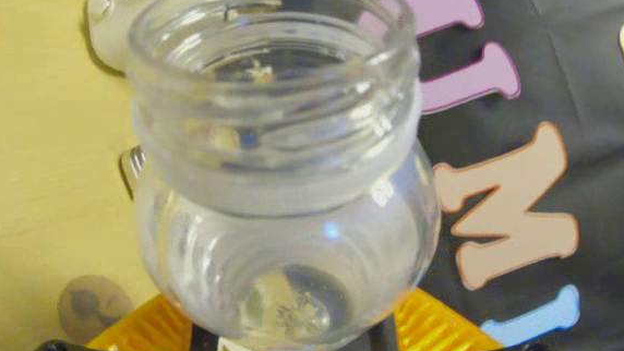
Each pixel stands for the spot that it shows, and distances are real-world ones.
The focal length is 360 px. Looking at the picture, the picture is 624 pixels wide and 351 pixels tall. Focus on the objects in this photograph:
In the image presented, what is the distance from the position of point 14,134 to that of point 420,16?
0.754 metres

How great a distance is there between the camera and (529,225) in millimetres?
660

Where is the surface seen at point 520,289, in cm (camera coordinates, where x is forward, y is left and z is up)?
(67.5, -47.0, -30.9)

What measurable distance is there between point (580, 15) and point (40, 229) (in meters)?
1.051

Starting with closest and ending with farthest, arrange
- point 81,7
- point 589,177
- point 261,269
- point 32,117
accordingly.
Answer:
1. point 261,269
2. point 32,117
3. point 81,7
4. point 589,177

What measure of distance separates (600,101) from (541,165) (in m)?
0.240

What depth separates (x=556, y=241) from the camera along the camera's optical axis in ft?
2.127

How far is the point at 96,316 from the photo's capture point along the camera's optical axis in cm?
24.1

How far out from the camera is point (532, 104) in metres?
0.639

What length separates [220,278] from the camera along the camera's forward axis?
82 millimetres

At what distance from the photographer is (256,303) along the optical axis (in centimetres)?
8.3

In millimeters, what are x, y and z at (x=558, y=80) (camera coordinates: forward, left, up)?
(621, -541, 221)

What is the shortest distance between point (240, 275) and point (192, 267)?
0.012 m

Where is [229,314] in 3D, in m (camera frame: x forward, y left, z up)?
(0.085, 0.021, -0.042)

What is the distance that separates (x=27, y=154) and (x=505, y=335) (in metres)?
0.956

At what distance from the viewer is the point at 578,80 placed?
60.9 centimetres

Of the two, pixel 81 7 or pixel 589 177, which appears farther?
pixel 589 177

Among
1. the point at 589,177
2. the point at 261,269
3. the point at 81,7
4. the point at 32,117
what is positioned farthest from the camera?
the point at 589,177

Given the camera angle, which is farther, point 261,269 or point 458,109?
point 458,109

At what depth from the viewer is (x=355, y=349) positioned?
2.323 feet

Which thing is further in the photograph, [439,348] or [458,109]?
[458,109]

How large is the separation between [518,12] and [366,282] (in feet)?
2.719

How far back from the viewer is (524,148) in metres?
0.651
